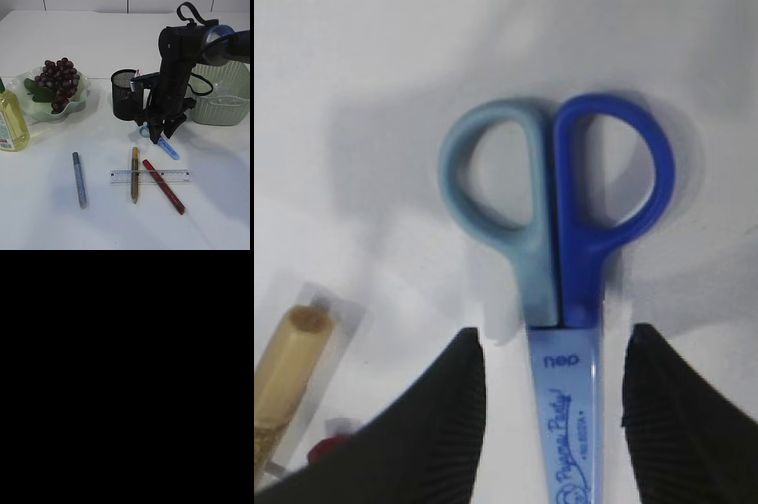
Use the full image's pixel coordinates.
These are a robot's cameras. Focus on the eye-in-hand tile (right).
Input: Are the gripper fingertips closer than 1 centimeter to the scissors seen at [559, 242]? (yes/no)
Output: no
